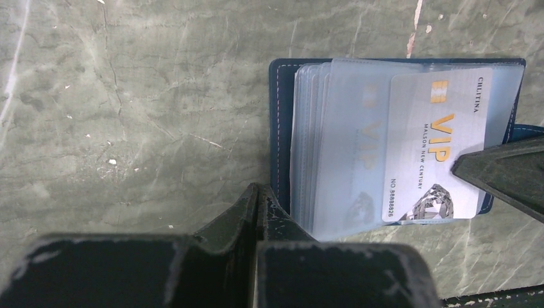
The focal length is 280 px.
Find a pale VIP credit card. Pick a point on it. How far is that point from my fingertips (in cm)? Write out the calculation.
Where the fingertips would meet: pixel (259, 188), depth ≈ 14.9 cm
Pale VIP credit card: pixel (439, 101), depth ≈ 14.1 cm
Forward = object depth − fingertip depth = 14.1 − 14.9 = -0.8 cm
Right of the fingertips ≈ 9.2 cm
Down from the fingertips ≈ -4.6 cm
Straight-line distance = √(forward² + right² + down²) = √((-0.8)² + 9.2² + (-4.6)²) = 10.3 cm
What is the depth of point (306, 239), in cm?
7.6
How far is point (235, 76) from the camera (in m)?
0.131
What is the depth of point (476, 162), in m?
0.146
